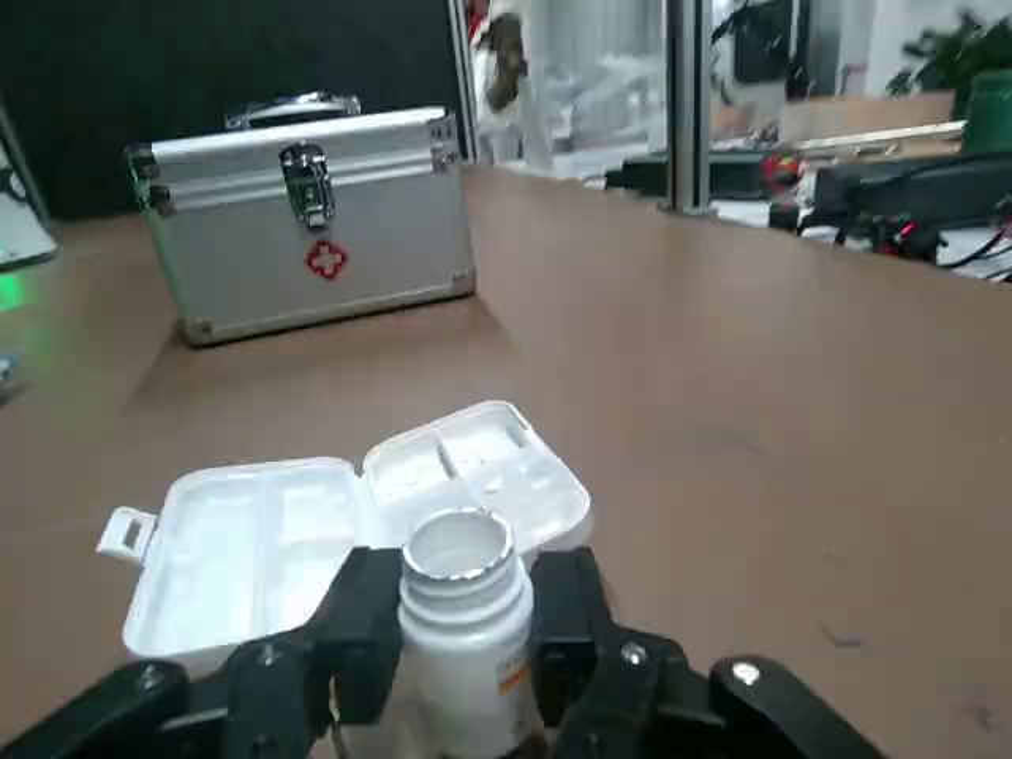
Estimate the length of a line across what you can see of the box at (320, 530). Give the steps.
Physical span: about 15.3 cm
Edges: (134, 595), (551, 451)
Span in the image = sqrt((551 - 134)^2 + (595 - 451)^2) = 441 px
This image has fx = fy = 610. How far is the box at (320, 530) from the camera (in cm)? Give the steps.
Depth = focal length * physical span / span in the image = 610 * 15.3 / 441 = 21.2 cm
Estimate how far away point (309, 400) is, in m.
0.386
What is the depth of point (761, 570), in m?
0.213
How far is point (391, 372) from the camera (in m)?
0.415
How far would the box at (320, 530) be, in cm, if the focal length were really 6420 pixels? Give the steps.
Depth = focal length * physical span / span in the image = 6420 * 15.3 / 441 = 222.7 cm
